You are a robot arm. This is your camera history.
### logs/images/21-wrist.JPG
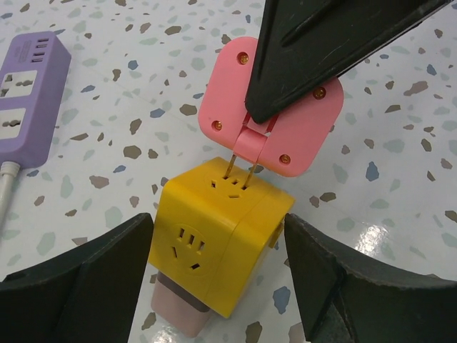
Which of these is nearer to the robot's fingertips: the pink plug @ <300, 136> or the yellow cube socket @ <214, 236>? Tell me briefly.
It's the yellow cube socket that's closer.

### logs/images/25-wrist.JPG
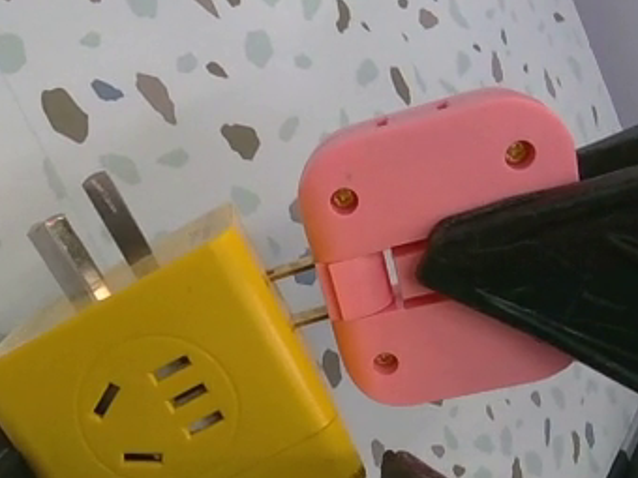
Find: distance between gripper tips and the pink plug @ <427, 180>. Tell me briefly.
About 7.4 cm straight-line.

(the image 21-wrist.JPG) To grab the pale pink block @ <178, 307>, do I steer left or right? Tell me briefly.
Going by the photo, left.

